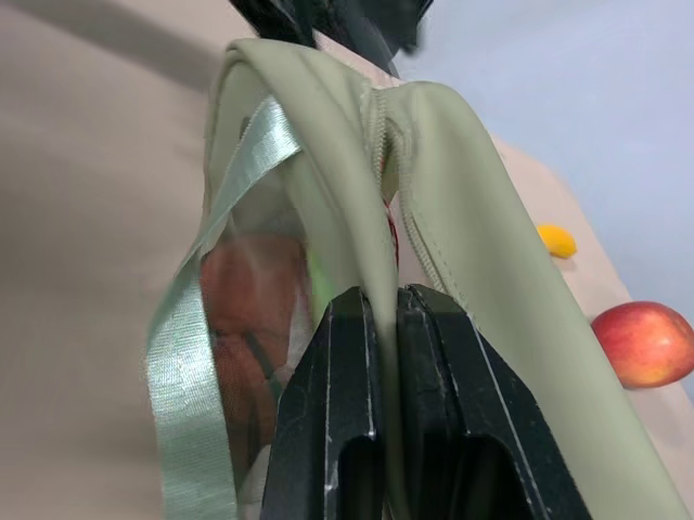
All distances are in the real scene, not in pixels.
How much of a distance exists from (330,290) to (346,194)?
25mm

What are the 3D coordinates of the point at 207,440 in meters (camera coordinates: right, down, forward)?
(-0.038, 0.051, 0.121)

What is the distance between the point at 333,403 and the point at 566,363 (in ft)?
0.223

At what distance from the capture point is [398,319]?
0.077 metres

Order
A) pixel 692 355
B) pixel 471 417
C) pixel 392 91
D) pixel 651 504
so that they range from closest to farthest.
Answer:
pixel 471 417, pixel 651 504, pixel 392 91, pixel 692 355

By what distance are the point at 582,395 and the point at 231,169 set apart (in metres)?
0.112

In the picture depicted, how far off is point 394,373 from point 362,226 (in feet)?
0.104

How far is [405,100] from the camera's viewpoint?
0.427 ft

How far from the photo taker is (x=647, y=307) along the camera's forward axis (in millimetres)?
409

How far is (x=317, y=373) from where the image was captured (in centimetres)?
6.6

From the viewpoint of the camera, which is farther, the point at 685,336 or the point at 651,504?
the point at 685,336

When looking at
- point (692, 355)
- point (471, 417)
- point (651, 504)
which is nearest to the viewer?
point (471, 417)

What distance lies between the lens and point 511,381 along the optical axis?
64 millimetres

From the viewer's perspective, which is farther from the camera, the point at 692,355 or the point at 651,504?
the point at 692,355

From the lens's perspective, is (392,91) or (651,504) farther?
(392,91)

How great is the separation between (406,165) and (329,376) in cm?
7.1

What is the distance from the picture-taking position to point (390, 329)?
0.079 m

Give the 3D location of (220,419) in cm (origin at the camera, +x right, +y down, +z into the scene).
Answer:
(-3.5, 4.6, 12.4)

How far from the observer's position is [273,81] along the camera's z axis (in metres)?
0.116

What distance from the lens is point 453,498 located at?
0.062 meters

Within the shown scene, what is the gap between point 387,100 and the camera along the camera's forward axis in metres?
0.123

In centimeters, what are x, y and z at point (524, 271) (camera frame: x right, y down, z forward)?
(4.7, 0.3, 10.8)
